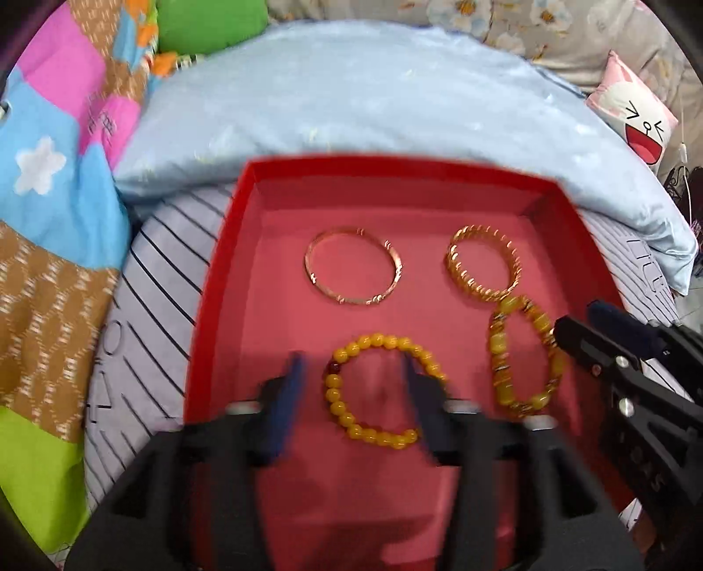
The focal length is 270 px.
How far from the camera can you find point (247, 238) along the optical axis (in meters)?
0.16

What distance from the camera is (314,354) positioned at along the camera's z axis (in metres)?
0.14

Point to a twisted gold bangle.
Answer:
[483,264]

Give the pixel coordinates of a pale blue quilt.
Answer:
(352, 101)

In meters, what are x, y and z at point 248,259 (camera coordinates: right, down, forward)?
(-0.065, -0.016, 0.163)

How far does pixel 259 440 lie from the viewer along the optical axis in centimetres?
6.8

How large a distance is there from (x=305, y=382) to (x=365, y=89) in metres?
0.29

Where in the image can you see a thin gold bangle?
[352, 270]

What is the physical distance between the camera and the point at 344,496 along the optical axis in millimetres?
104

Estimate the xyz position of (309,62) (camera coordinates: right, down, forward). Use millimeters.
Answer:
(-63, -336, 301)

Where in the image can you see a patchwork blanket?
(57, 185)

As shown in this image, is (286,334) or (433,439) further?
(286,334)

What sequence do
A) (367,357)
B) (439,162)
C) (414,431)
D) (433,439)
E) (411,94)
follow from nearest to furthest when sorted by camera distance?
(433,439), (414,431), (367,357), (439,162), (411,94)

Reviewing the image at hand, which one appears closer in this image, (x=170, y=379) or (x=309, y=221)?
(x=170, y=379)

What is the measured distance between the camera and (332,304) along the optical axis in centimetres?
15.7

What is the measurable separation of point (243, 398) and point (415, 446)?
0.09 m

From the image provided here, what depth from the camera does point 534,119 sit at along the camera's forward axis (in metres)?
0.27

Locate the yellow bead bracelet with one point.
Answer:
[378,391]

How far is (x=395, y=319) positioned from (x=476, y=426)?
0.09m

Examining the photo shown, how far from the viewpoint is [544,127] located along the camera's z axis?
0.26 metres

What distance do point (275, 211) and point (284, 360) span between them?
0.11 meters

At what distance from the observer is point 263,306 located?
6.11 inches
